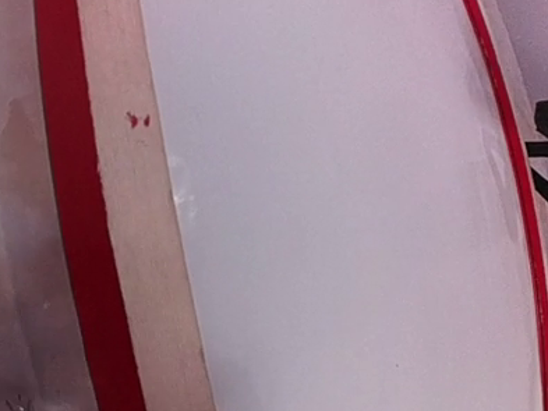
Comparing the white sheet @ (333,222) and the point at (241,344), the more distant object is the white sheet @ (333,222).
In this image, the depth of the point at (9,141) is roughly 3.5 in.
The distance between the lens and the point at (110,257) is 3.5 in.
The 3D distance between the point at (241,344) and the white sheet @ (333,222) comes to 2.2 in.
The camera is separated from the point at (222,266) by 4.9 in.
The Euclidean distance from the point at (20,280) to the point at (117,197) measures 1.0 in.
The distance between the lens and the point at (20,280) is 3.3 in.
